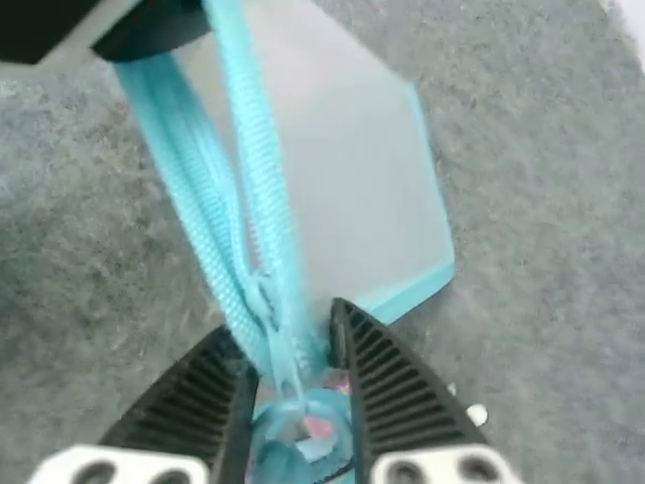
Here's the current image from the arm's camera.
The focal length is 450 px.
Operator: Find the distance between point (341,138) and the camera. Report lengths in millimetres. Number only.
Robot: 243
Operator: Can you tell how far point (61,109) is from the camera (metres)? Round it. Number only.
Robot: 0.23
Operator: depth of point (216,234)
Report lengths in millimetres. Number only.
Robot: 107
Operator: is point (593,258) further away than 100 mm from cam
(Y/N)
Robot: Y.
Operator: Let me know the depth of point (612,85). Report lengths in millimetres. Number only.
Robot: 377
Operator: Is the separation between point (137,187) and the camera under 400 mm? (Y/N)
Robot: Y.
